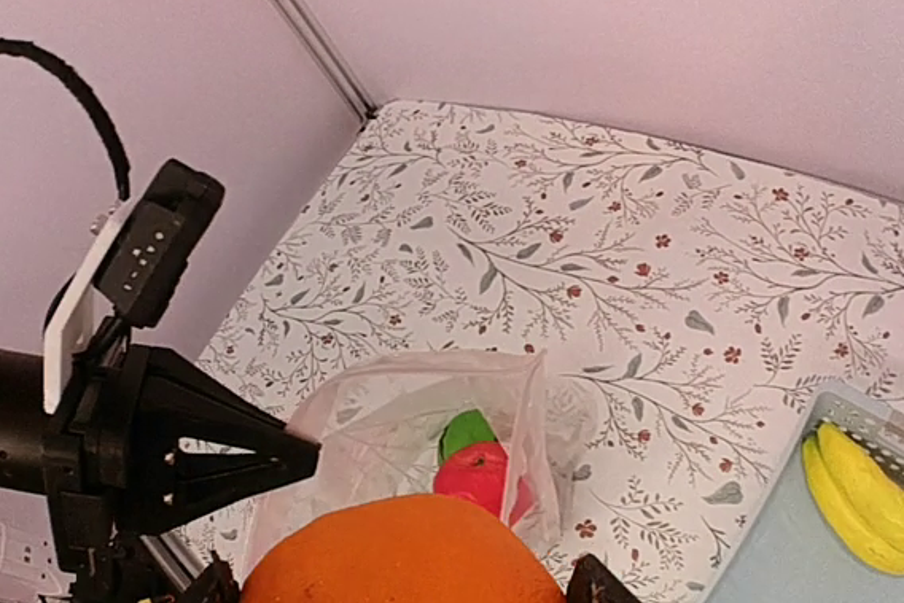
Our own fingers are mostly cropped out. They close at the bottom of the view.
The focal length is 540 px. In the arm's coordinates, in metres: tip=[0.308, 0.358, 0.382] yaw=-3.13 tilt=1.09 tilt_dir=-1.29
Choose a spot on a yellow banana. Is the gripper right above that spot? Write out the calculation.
Yellow banana: at (845, 521)
Where the gripper would land: (404, 588)
Gap right in the image ~ 0.194 m
Gap up in the image ~ 0.016 m
Image right, in the arm's axes = (cos(yaw), sin(yaw)) = (cos(-3.13), sin(-3.13)) = (-1.000, -0.012)
Image up, in the arm's axes = (-sin(yaw), cos(yaw)) = (0.012, -1.000)
Move = gap right * image right + gap up * image up = 0.194 * (-1.000, -0.012) + 0.016 * (0.012, -1.000) = (-0.194, -0.018) m
Goal = tip + move = (0.308, 0.358) + (-0.194, -0.018) = (0.114, 0.340) m
Length of the move = sqrt((-0.194)**2 + (-0.018)**2) = 0.195 m
Lined up (within 0.02 m)? 0.195 >= 0.02, so no
